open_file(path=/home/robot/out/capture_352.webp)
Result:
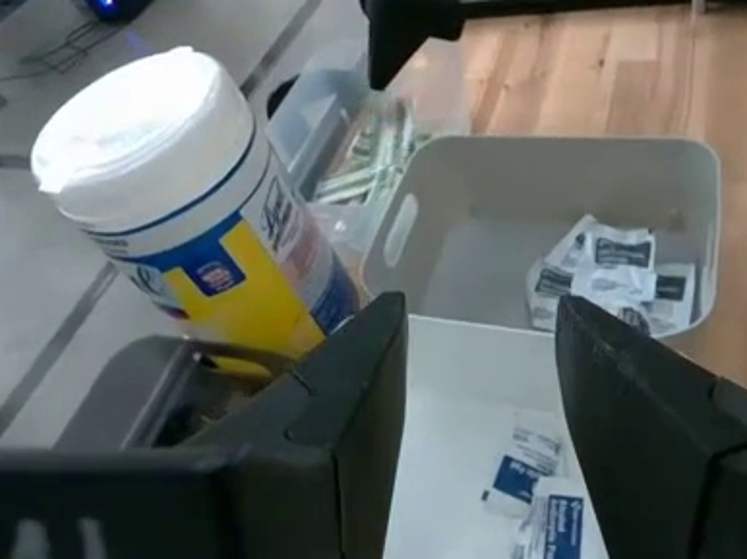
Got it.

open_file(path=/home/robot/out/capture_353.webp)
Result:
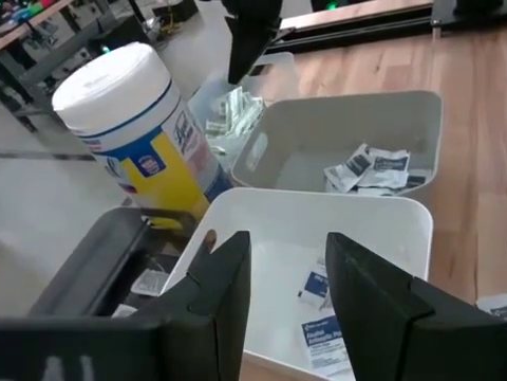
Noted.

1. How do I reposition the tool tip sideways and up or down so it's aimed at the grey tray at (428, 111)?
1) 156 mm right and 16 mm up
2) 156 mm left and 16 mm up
1) 156 mm right and 16 mm up
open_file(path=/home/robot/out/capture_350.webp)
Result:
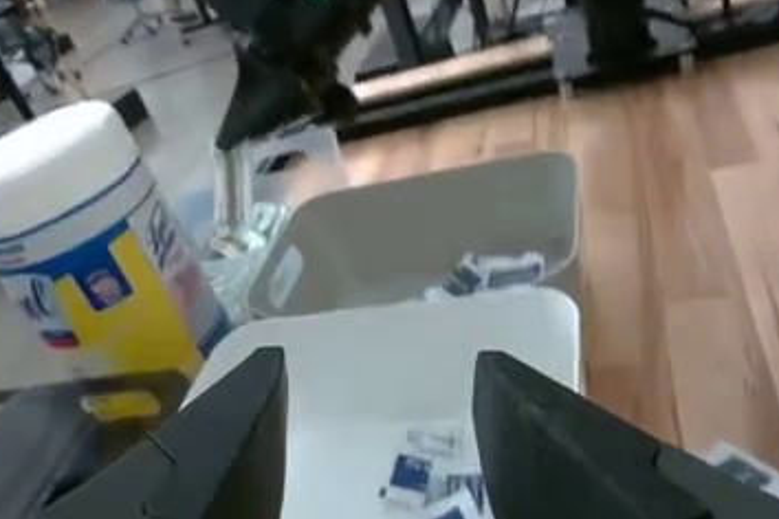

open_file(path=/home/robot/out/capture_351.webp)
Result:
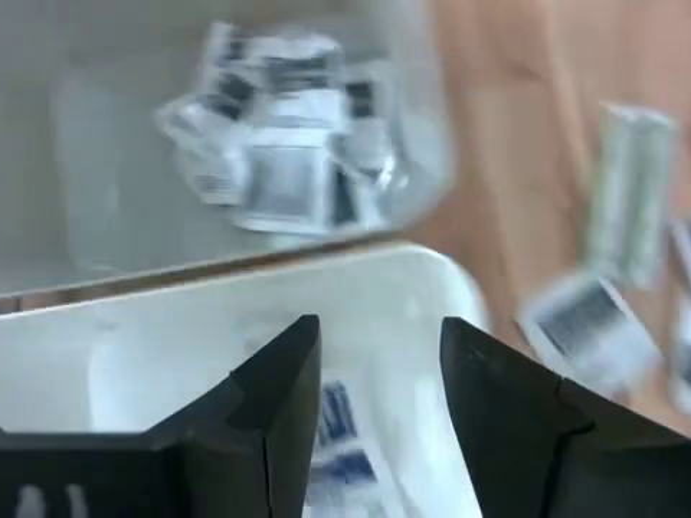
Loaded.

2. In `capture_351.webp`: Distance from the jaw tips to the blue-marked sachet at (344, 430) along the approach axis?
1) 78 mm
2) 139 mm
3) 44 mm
1) 78 mm
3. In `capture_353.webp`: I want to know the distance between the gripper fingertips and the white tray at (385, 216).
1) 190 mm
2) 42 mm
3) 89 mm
1) 190 mm
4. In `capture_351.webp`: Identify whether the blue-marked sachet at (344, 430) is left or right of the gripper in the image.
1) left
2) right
1) left
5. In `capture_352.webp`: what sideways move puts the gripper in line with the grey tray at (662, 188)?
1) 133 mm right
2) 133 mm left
1) 133 mm right
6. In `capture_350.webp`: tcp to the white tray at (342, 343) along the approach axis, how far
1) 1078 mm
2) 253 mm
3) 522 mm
2) 253 mm
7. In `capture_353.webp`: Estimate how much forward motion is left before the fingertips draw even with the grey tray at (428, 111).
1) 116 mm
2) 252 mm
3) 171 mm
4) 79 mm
2) 252 mm
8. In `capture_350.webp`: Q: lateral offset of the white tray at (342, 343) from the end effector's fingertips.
1 mm left
